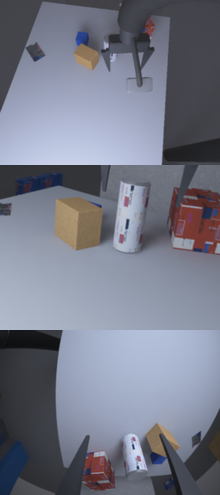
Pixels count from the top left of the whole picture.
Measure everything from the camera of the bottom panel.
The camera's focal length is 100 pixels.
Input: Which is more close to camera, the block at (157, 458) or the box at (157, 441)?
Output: the box
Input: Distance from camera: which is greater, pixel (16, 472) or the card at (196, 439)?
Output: pixel (16, 472)
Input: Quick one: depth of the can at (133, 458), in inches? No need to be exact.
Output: 9 in
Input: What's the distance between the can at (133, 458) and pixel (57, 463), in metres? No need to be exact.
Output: 2.09 m
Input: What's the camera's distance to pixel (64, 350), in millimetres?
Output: 200 mm
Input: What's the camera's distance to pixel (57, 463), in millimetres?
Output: 1731 mm
